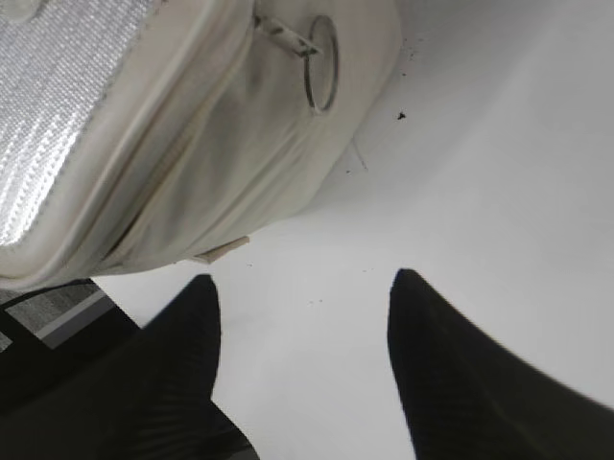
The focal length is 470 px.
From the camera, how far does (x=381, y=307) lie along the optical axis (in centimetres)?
22.9

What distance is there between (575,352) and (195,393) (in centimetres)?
16.9

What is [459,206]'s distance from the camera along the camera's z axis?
0.694 ft

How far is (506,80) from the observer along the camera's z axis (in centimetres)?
20.0

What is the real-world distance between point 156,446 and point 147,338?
1.9 centimetres

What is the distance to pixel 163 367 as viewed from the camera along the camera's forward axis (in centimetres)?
8.0

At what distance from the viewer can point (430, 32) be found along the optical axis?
8.24 inches

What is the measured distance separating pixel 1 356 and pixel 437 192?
0.458 metres

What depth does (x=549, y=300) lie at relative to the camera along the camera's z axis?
0.660ft

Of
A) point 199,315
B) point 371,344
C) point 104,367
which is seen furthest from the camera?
point 371,344

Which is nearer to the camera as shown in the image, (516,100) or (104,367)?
(104,367)

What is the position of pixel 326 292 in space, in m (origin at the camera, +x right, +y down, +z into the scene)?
(0.009, 0.041, 0.239)

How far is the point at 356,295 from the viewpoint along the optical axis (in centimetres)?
23.3

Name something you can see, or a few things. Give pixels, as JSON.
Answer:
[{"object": "ring", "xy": [320, 62]}]

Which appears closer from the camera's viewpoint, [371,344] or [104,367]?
[104,367]

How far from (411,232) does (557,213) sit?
0.200 feet

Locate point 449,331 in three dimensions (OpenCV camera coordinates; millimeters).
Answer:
(26, 22, 88)

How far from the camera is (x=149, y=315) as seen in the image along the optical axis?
287 mm
